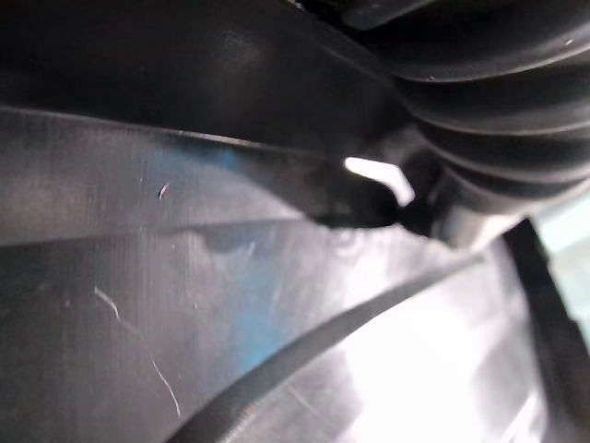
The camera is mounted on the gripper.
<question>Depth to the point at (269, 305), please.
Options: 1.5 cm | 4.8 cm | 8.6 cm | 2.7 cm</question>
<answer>8.6 cm</answer>
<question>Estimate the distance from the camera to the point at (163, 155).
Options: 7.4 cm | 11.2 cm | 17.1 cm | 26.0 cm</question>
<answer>7.4 cm</answer>
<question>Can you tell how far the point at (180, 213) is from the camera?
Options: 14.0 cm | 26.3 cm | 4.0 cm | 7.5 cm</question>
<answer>7.5 cm</answer>
